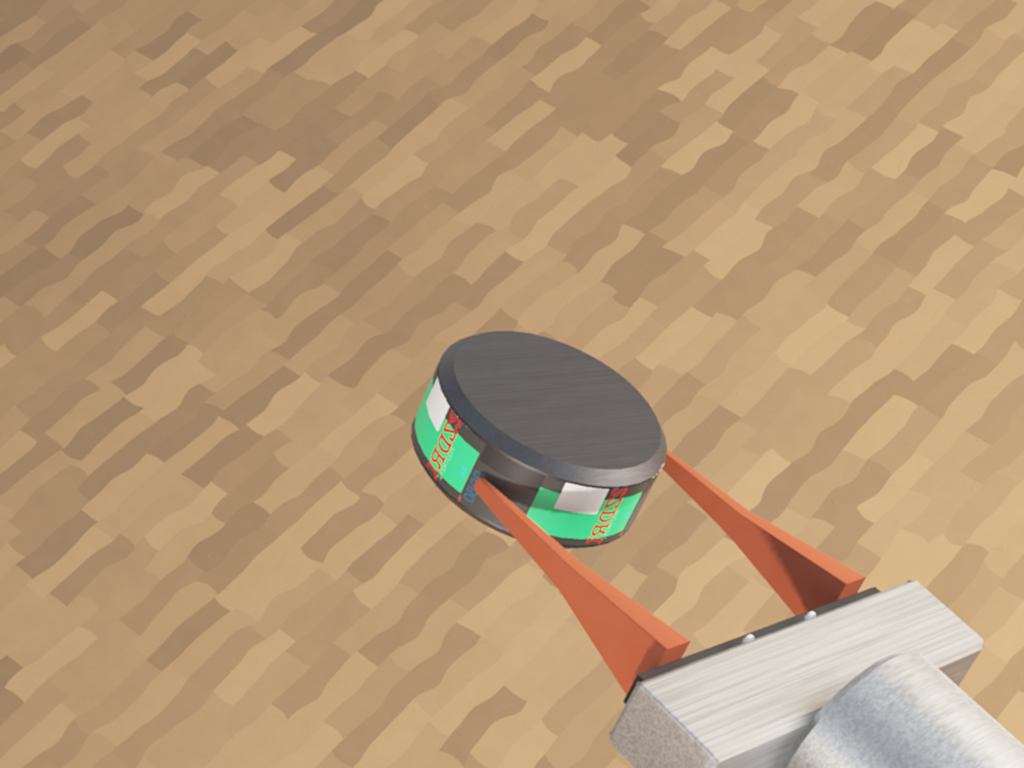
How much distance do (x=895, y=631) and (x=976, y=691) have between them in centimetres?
142.9

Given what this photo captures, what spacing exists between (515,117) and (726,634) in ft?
2.50

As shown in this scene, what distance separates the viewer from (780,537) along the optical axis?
820 millimetres

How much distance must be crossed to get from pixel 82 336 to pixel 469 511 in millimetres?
1852

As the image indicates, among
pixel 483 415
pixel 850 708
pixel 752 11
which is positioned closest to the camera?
pixel 850 708

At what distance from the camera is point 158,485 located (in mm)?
2442

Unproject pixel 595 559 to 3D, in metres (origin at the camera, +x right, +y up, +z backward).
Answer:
(0.081, -0.171, -2.319)

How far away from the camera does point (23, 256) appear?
8.804 ft

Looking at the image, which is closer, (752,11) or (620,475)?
(620,475)

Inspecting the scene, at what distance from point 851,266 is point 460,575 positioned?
1.825 ft

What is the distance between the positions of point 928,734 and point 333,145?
209.0cm

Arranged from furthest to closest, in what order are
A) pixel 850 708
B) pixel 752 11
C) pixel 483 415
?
pixel 752 11
pixel 483 415
pixel 850 708

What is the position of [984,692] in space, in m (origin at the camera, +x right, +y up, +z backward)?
(0.430, -0.281, -2.172)

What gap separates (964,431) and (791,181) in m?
0.40

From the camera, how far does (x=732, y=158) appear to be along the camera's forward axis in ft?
8.73

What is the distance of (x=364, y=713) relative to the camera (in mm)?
2232

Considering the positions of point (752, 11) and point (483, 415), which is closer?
point (483, 415)

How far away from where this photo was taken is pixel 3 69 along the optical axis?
290.0 centimetres

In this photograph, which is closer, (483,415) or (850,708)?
(850,708)

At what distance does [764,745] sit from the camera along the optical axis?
0.72 m

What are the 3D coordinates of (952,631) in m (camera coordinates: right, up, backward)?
(0.148, -0.083, -0.804)

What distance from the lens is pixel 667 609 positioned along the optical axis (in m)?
2.27

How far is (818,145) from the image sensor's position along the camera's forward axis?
265.8 centimetres
